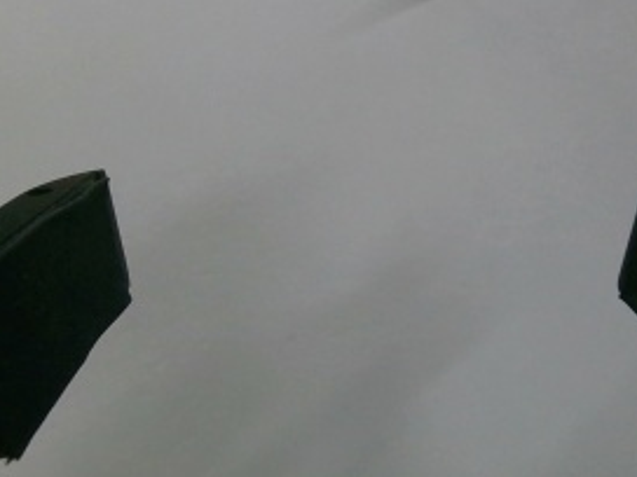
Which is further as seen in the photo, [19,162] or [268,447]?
[19,162]

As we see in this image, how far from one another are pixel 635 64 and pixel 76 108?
0.957ft

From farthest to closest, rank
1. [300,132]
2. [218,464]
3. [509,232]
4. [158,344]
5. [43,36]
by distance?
[43,36]
[300,132]
[509,232]
[158,344]
[218,464]

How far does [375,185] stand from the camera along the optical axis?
0.224 meters

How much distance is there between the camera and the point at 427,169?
22.9 centimetres

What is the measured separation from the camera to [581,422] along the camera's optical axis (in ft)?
0.560

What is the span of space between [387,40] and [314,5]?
5.0 cm

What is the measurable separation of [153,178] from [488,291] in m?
0.149

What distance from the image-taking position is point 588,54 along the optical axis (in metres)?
0.271

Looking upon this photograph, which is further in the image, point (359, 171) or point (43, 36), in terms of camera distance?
point (43, 36)

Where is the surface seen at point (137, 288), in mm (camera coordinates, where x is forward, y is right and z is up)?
(198, -69, -19)

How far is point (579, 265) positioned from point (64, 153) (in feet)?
0.750

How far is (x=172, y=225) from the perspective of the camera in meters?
0.213

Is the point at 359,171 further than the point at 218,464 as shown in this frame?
Yes

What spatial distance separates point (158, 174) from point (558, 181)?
18.0 centimetres

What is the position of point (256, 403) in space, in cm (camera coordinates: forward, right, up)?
(17.5, -2.1, -5.7)

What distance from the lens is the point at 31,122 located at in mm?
243

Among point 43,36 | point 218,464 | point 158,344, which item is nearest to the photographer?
point 218,464

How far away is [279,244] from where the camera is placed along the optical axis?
0.208 metres

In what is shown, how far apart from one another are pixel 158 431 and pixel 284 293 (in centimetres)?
6.4

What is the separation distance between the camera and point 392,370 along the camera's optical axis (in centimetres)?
18.1

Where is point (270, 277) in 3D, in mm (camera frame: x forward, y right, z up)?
(201, -19, -15)

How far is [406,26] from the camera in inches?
11.13
